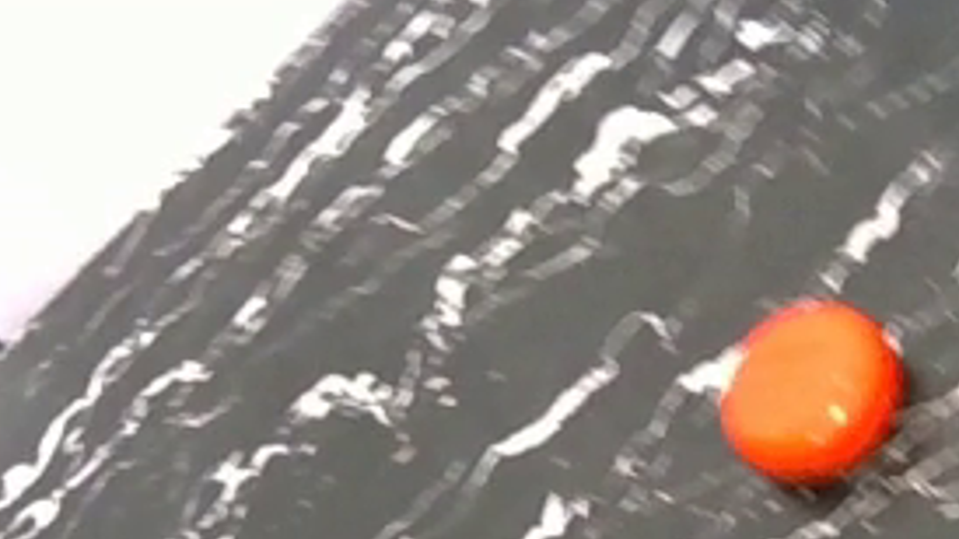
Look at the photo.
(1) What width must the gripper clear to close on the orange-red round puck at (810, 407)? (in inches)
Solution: It's about 1.7in across.
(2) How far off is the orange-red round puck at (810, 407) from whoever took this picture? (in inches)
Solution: About 13.8in from the camera.
